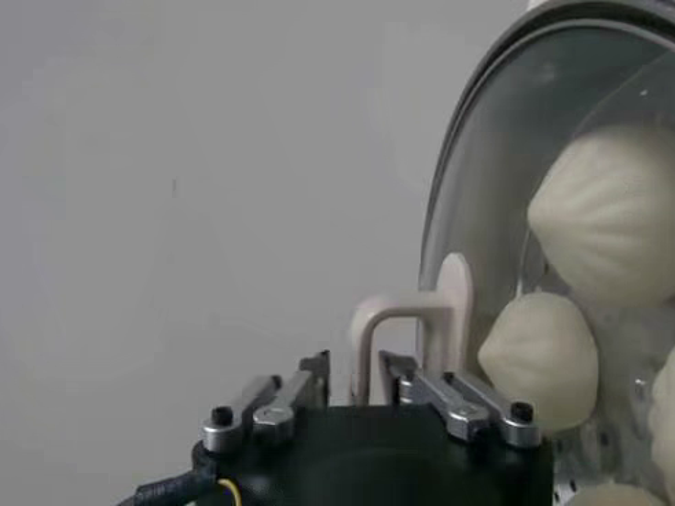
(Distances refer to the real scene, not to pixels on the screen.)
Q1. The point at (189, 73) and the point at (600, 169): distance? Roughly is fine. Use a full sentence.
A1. The point at (189, 73) and the point at (600, 169) are 47 centimetres apart.

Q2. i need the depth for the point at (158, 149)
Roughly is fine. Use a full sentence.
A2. The camera sees the point at (158, 149) at a depth of 52 centimetres.

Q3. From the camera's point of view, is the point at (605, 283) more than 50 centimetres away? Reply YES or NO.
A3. NO

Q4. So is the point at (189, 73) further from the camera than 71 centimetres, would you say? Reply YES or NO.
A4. NO

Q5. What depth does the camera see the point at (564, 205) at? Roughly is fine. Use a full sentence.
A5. The camera's distance to the point at (564, 205) comes out to 20 centimetres.

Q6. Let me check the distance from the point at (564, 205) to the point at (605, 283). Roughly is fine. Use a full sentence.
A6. The point at (564, 205) and the point at (605, 283) are 4 centimetres apart.

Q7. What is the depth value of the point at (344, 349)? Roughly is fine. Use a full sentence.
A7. Seen from the camera, the point at (344, 349) lies at a depth of 53 centimetres.

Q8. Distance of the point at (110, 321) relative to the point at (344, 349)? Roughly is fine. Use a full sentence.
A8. A straight line from the point at (344, 349) to the point at (110, 321) would be 28 centimetres long.

